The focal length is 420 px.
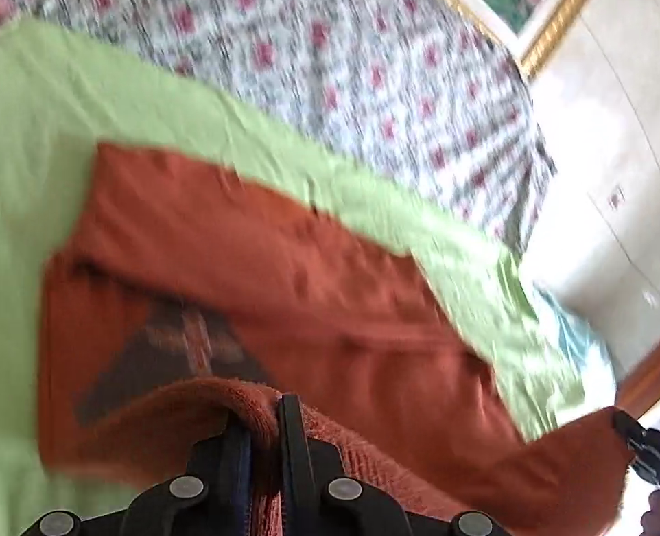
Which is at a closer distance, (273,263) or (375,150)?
(273,263)

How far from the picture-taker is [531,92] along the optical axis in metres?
0.96

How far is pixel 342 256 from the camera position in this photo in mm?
560

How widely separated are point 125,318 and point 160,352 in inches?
1.27

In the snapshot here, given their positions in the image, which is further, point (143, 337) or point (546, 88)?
point (546, 88)

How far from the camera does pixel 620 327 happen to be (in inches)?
64.67

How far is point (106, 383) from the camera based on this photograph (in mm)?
211

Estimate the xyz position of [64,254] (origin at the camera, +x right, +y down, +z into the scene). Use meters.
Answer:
(-0.183, -0.012, 0.254)

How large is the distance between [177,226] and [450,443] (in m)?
0.32

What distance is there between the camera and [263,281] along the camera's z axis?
37.3 cm

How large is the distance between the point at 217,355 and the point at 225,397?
185 millimetres

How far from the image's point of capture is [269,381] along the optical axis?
11.75 inches

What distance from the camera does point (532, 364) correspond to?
63.6 centimetres

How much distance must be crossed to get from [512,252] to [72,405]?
1.07 meters

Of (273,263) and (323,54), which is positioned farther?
(323,54)

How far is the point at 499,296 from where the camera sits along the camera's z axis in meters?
0.84

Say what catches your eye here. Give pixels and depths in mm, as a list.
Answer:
- floral quilt (274, 7): 578 mm
- rust-orange knitted sweater (274, 274): 393 mm

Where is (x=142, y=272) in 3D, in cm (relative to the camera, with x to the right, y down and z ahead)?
(-13.6, 0.2, 28.8)
